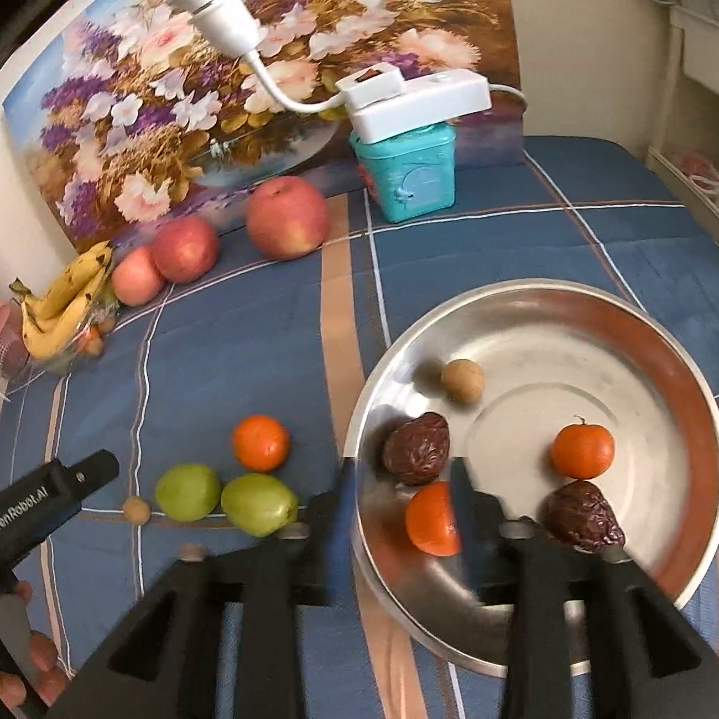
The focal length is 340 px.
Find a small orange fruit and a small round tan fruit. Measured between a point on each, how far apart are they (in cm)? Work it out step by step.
Small orange fruit: at (261, 443), depth ≈ 18.7 cm
Small round tan fruit: at (461, 375), depth ≈ 19.4 cm
Offset across the image ≈ 12.4 cm
Depth offset = 19.4 − 18.7 = 0.7 cm
Distance = √(offset across the image² + depth offset²) = √(12.4² + 0.7²) = 12.4 cm
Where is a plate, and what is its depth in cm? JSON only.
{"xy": [562, 353], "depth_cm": 20.7}
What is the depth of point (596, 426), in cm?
15.6
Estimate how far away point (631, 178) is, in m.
0.289
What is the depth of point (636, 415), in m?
0.181
